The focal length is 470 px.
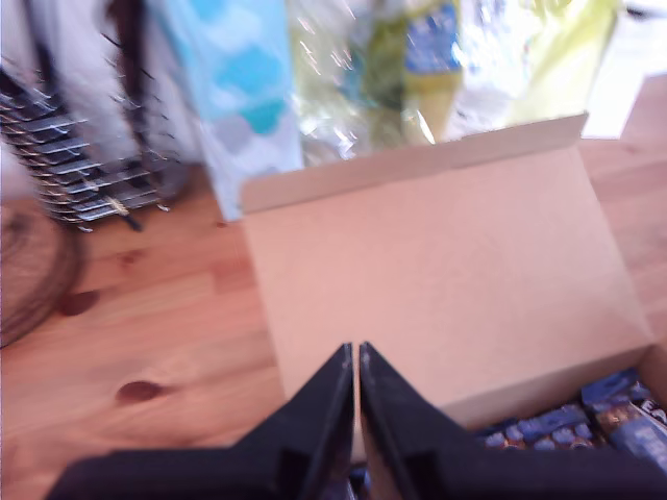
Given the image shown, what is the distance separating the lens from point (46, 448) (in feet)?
1.140

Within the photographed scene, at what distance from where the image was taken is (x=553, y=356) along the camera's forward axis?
0.916ft

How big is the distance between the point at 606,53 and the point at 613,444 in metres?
0.440

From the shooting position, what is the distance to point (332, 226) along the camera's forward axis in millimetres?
276

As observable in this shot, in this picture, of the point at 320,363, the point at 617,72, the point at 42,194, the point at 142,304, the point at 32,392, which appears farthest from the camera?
the point at 617,72

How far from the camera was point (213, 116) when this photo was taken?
0.423 meters

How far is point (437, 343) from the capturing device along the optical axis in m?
0.271

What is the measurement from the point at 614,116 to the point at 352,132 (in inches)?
12.69

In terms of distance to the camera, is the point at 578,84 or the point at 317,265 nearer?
the point at 317,265

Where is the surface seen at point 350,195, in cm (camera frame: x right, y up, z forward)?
(0.6, 3.6, 28.1)

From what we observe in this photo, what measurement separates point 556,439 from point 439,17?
364mm

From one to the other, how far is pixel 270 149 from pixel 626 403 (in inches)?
14.39

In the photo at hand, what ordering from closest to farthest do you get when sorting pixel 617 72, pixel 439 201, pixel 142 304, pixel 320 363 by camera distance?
pixel 320 363, pixel 439 201, pixel 142 304, pixel 617 72

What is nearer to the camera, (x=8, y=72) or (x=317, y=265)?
(x=317, y=265)

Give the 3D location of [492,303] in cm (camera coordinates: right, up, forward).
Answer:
(9.0, -2.8, 28.0)

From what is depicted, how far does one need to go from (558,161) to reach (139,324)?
1.182 feet

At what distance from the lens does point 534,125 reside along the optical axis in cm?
29.5

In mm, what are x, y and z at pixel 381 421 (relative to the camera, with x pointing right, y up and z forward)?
(8, -32, 91)

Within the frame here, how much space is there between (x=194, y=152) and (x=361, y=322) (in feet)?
1.260

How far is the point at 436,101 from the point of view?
20.05 inches

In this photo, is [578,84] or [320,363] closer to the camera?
[320,363]

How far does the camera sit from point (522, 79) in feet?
1.694

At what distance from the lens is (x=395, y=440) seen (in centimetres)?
8.2
